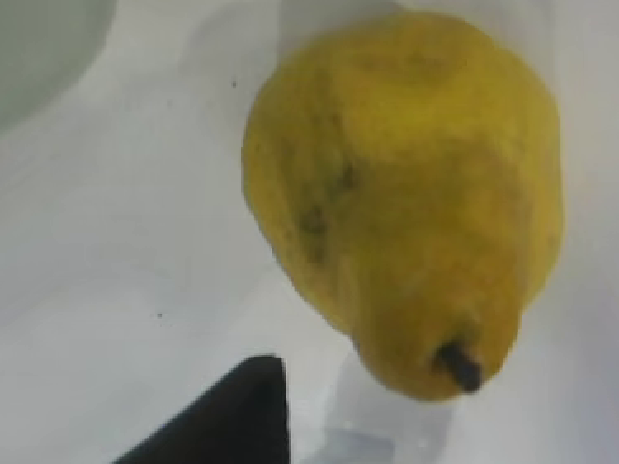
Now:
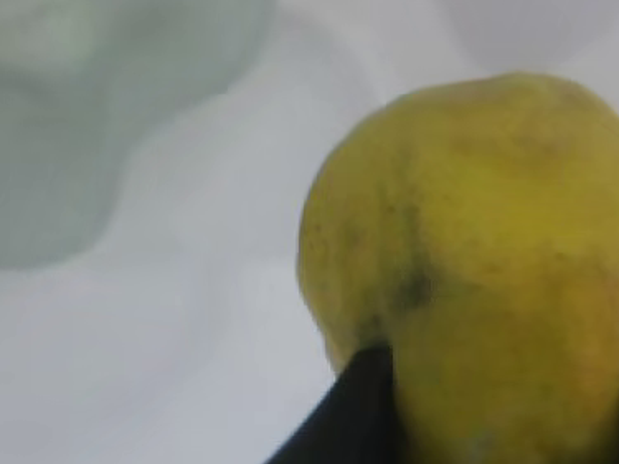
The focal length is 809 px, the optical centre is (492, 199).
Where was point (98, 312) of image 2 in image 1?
out of view
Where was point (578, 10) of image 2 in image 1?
[532, 1]
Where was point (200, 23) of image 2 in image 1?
[37, 7]
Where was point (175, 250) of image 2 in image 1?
[12, 300]
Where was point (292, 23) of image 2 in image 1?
[163, 10]
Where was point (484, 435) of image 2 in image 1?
moved
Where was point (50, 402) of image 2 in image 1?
out of view
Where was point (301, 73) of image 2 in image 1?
[176, 74]
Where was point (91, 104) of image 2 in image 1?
out of view
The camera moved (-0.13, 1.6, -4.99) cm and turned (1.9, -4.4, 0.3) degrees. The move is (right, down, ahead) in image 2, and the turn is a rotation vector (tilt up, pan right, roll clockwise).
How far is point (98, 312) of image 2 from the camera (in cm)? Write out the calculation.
Same point in image 1: out of view, so can't triangulate
Depth by eye ≈ 26.0 cm
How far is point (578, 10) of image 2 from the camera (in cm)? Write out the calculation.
Same point in image 1: (532, 1)
Lens distortion: small
Without the rotation = (532, 1) rotated by (-1.9, 4.4, -0.3) degrees = (593, 28)
Shift in y = 28 - 10 = 18 px
Pixels from centre = 28 - 199 = -171 px
Depth = (focal length * move down - pixels from centre * move ahead) / shift = (809 * 1.6 - (-171) * (-4.99)) / 18 = (1294.4 - 853.29) / 18 = 441.11 / 18 = 24.5 cm
